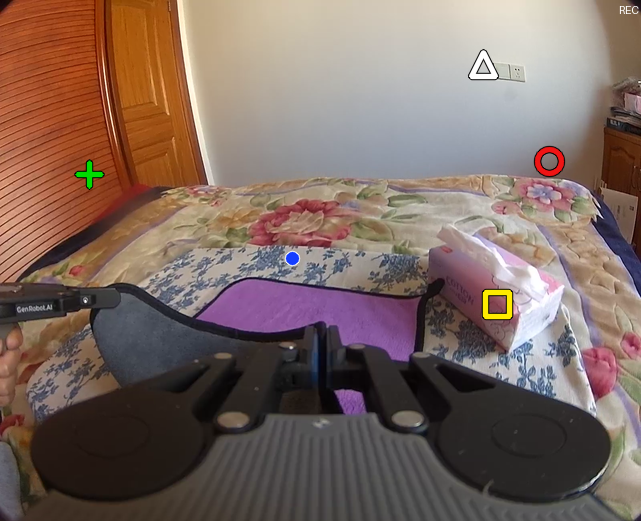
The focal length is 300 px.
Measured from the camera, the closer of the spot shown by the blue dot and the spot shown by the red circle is the spot shown by the blue dot.
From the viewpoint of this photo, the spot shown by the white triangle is 1055 mm away.
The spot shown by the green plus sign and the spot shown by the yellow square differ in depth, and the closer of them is the spot shown by the yellow square.
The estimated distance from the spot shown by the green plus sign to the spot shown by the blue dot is 855 mm.
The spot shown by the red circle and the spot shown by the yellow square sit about 1469 mm from each other.
